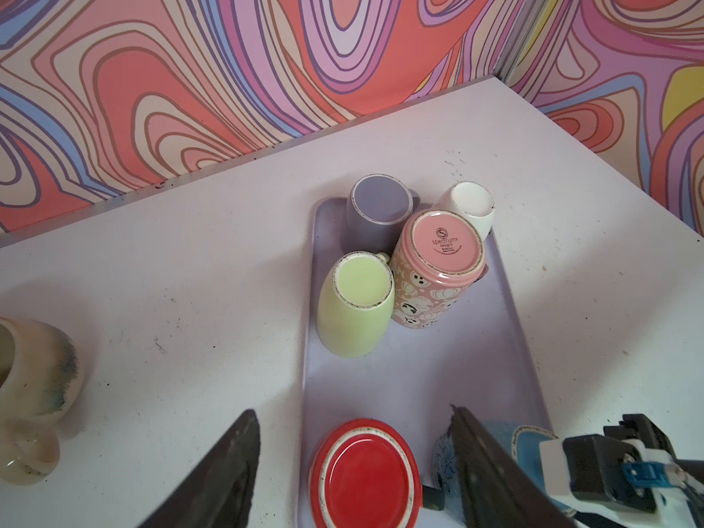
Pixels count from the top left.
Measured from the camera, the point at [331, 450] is 222 mm away.
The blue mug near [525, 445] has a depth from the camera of 229 mm.
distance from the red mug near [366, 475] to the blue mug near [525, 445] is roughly 125 mm
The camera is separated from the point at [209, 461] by 72 mm.
